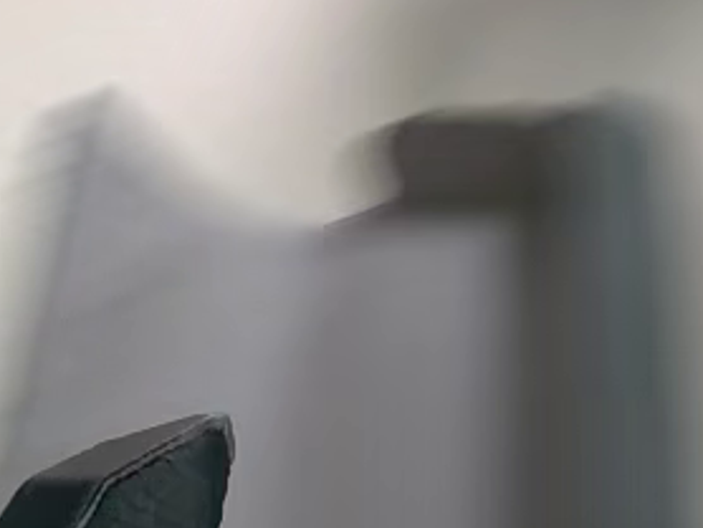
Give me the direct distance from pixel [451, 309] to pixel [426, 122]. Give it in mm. Around 50 mm, point to point.
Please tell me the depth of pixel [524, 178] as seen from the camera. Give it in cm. About 20.5 cm from the camera.
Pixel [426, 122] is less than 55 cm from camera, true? Yes.
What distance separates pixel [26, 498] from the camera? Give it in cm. The camera is 7.5 cm from pixel [26, 498].
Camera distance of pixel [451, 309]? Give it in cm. Depth: 19.3 cm.
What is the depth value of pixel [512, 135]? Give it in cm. About 21.3 cm from the camera.
